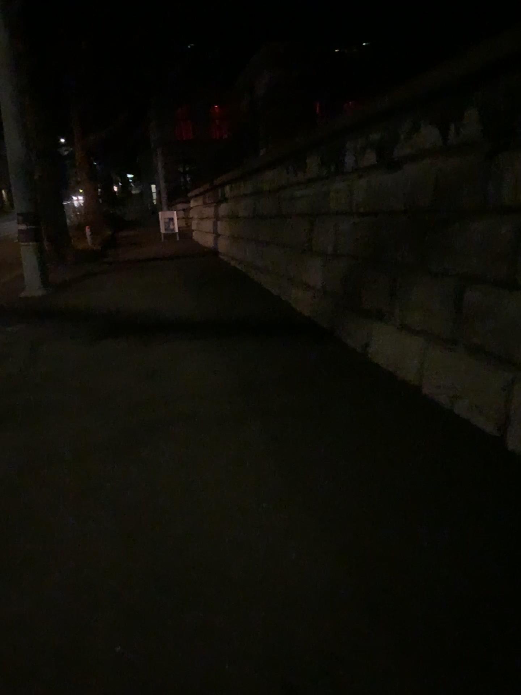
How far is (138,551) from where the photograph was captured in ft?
8.71

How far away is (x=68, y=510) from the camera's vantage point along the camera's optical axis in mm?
3086

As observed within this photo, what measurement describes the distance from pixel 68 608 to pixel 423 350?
3156 mm

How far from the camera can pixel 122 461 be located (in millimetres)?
3645

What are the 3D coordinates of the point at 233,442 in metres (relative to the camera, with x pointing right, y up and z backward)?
(-0.17, -0.68, -3.82)

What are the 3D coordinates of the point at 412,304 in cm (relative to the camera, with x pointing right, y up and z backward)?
(124, 29, -470)

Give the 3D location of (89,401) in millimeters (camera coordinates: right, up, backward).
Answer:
(-1416, -516, -4816)

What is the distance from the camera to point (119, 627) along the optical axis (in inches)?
85.6

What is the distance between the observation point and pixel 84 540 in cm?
278

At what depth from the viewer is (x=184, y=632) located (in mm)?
2117

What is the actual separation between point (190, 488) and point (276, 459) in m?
0.58

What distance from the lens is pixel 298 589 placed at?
230 cm

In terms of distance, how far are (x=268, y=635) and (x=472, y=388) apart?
93.0 inches

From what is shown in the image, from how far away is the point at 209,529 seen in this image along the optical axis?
9.17 ft

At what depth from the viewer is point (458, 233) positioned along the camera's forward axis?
4.01 m
